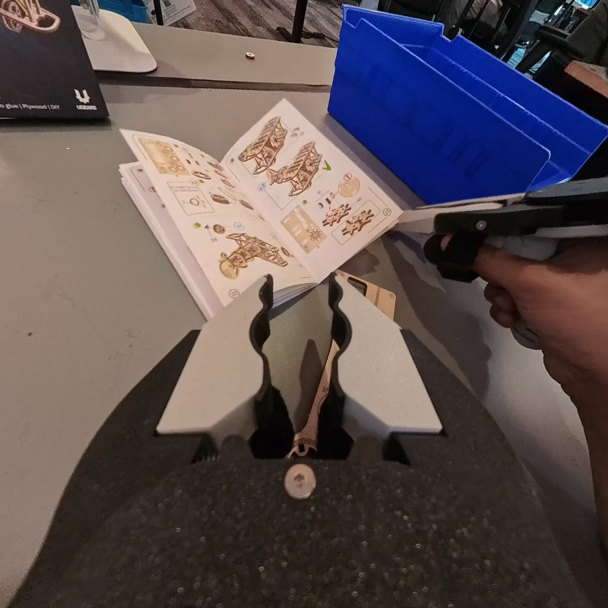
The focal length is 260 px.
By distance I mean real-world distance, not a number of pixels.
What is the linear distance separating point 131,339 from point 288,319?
0.101 m

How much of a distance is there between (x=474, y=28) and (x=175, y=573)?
11.627 feet

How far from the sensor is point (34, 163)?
20.3 cm

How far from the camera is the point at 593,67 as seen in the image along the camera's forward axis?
1025 millimetres

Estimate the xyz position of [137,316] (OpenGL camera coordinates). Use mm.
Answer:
(-107, -8, -164)

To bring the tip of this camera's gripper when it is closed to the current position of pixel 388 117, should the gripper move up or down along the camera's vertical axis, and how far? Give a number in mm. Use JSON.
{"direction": "up", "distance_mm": 208}

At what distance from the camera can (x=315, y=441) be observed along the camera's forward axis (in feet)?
0.493

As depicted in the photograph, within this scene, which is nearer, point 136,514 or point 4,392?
point 136,514

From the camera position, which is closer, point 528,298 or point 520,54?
point 528,298

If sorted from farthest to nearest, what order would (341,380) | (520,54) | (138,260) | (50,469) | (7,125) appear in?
1. (520,54)
2. (7,125)
3. (138,260)
4. (50,469)
5. (341,380)

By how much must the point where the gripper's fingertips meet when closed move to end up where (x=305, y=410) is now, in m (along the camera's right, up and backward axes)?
(0.001, -0.081, -0.008)

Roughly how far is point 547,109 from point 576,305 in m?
0.356

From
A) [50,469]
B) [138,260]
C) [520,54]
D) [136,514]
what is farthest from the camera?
[520,54]

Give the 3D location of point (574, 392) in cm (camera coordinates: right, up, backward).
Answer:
(16.8, -5.5, -15.9)

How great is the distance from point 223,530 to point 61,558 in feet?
0.091

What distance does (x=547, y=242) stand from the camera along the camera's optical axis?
164 millimetres

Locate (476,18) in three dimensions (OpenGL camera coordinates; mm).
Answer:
(1412, 2342, -2093)

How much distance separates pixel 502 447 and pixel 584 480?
216 mm

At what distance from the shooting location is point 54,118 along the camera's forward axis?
233 mm

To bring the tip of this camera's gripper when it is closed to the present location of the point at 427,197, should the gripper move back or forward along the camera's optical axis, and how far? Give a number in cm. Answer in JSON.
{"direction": "forward", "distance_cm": 15.5}

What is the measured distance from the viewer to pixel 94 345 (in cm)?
14.9

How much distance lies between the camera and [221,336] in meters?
0.092

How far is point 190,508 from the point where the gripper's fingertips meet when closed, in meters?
0.120

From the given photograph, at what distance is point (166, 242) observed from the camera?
0.184 metres

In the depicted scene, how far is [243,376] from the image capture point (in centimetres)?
7.6

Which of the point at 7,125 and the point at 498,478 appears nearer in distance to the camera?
the point at 498,478

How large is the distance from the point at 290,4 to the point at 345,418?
4352 mm
